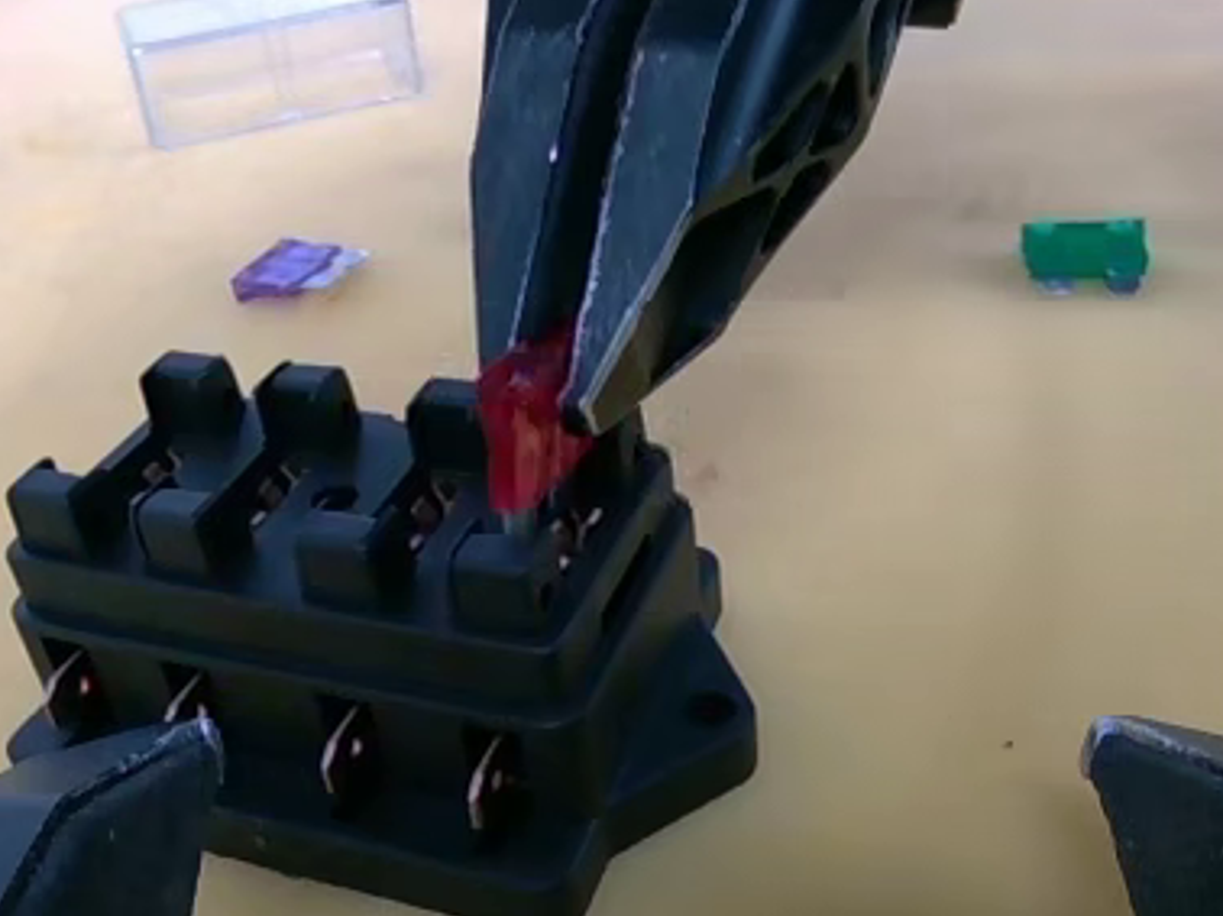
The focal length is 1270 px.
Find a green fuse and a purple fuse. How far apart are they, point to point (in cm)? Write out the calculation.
Green fuse: pixel (1062, 250), depth ≈ 20.2 cm
Purple fuse: pixel (292, 267), depth ≈ 23.2 cm
Gap across the image ≈ 12.9 cm
Depth gap = 23.2 − 20.2 = 3.0 cm
Straight-line distance = √(gap across the image² + depth gap²) = √(12.9² + 3.0²) = 13.2 cm
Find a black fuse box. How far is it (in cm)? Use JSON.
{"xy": [457, 710], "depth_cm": 11.6}
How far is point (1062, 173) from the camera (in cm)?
23.2
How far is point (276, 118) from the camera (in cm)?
30.0
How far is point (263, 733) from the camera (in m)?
0.129
